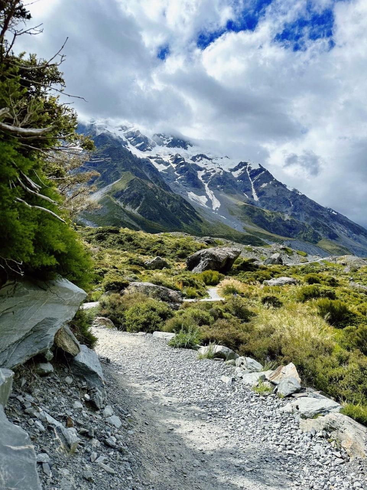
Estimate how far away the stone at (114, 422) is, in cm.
466.0
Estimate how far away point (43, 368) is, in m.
4.39
